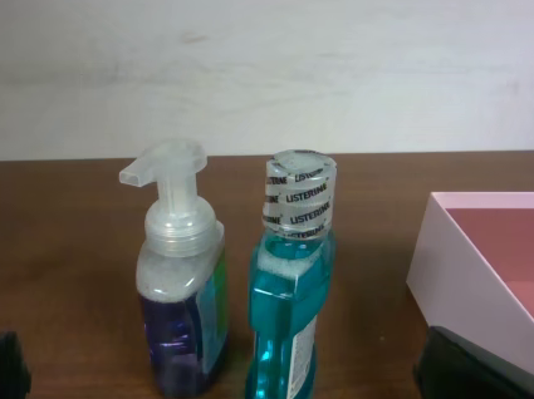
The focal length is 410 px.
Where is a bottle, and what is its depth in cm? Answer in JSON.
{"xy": [181, 276], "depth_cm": 22.4}
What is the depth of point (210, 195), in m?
0.52
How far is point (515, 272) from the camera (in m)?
0.36
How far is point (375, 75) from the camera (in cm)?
56.8
